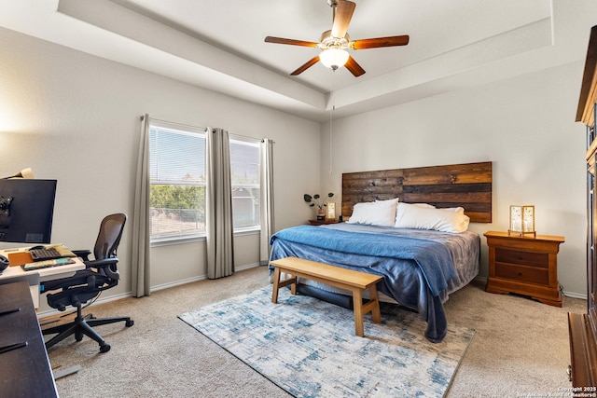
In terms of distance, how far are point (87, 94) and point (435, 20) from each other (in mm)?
3655

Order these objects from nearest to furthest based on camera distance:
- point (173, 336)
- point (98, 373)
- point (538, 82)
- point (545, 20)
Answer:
point (98, 373), point (173, 336), point (545, 20), point (538, 82)

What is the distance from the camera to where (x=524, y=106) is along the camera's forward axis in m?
3.46

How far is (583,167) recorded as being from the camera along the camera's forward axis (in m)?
3.11

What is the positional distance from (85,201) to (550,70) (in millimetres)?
5426

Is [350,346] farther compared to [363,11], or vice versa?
[363,11]

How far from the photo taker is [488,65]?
322 cm

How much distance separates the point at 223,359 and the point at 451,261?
7.22 ft

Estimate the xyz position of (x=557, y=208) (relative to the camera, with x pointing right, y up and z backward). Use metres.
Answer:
(3.00, -0.11, -3.26)

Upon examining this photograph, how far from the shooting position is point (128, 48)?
2.84 metres

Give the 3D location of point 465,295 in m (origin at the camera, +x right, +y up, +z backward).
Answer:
(1.94, -1.11, -3.25)

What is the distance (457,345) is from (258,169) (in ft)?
11.7

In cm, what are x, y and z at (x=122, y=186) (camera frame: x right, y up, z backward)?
(-202, 14, -322)

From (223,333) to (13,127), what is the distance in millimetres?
2678

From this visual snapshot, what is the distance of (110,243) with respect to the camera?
2344 mm

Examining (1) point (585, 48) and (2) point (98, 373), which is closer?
(2) point (98, 373)

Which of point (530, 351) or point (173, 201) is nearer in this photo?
point (530, 351)

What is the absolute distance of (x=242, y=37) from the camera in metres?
3.14

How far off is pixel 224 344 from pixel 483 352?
1.94 meters

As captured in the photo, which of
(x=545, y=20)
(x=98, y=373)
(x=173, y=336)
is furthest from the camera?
(x=545, y=20)

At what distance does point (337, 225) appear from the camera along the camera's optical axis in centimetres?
424

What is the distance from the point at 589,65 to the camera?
3.44 feet

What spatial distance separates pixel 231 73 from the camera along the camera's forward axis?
3492mm
